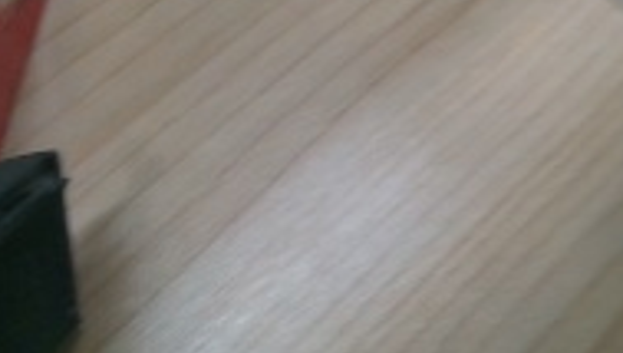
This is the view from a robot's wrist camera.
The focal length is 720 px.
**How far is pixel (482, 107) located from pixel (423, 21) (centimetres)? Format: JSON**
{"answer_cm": 1.7}

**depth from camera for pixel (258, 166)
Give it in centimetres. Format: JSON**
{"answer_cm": 10.3}

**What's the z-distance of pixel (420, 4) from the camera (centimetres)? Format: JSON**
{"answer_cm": 11.2}

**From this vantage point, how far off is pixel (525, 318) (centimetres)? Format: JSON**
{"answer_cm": 9.5}

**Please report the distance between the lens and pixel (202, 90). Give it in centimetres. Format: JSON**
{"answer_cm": 10.7}

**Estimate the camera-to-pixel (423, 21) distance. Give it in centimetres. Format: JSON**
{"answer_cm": 11.1}

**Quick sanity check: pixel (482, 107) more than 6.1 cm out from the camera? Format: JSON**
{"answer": true}

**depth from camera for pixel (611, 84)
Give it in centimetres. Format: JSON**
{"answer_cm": 10.6}

